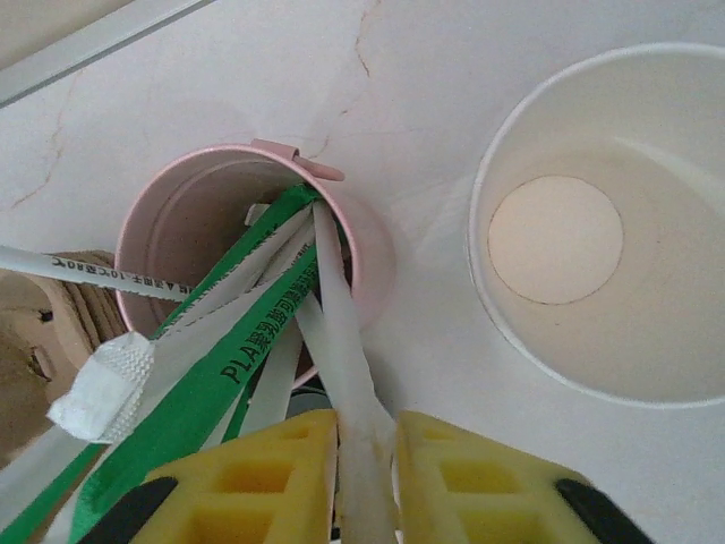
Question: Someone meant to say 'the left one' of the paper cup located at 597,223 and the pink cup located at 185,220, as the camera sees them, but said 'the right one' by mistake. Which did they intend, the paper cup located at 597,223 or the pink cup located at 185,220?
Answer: the pink cup

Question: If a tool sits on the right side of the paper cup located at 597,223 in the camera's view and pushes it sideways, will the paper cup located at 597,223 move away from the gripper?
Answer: no

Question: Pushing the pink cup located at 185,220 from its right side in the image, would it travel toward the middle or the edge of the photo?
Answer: the edge

